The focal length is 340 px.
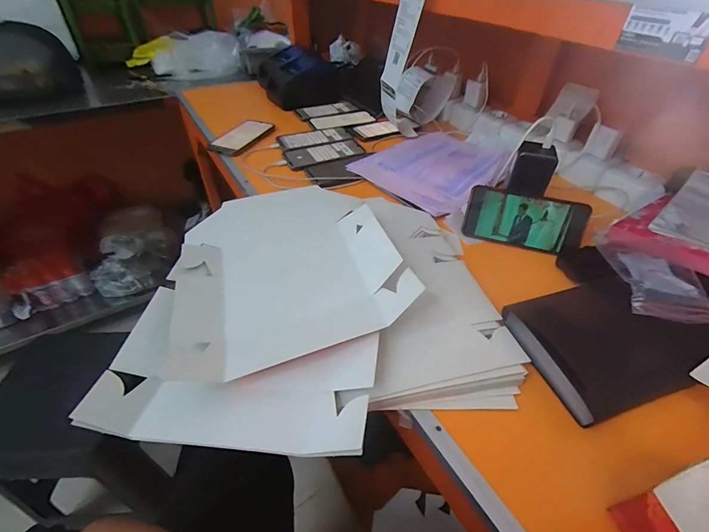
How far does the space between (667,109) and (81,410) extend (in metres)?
1.014

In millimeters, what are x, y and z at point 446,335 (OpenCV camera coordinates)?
(104, 77, 385)

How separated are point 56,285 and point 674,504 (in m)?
1.762

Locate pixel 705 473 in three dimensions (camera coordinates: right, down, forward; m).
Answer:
(0.286, 0.169, 0.278)

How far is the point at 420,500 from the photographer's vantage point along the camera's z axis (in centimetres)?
84.4

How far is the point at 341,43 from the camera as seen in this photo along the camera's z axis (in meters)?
1.119

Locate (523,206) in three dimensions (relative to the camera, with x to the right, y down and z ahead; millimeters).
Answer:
(254, -89, 515)

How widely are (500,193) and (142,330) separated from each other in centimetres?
51.4

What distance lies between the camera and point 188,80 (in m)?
1.166

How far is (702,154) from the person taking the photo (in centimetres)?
64.3

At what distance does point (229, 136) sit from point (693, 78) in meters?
0.906

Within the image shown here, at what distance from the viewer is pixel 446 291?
43.4cm

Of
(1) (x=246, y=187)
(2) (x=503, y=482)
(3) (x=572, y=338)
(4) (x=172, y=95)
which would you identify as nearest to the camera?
(2) (x=503, y=482)

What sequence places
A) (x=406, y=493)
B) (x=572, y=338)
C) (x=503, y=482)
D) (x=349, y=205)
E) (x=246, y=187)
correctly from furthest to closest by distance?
(x=406, y=493), (x=246, y=187), (x=349, y=205), (x=572, y=338), (x=503, y=482)

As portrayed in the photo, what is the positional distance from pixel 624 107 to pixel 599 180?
0.610ft

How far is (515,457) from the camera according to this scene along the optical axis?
1.096 ft

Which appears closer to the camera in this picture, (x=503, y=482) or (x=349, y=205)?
(x=503, y=482)

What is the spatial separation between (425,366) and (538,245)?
29.3 cm

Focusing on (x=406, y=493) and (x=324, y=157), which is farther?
(x=406, y=493)

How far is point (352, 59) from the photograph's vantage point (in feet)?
3.869

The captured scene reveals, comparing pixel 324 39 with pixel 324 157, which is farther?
pixel 324 39

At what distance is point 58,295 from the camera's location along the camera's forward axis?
52.95 inches

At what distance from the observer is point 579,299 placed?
40.8cm
